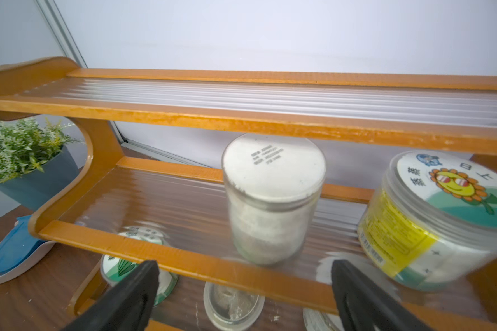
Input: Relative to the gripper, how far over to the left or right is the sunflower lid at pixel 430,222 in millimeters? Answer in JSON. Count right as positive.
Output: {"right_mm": 134}
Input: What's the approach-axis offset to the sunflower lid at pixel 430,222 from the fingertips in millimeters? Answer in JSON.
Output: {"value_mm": 37}
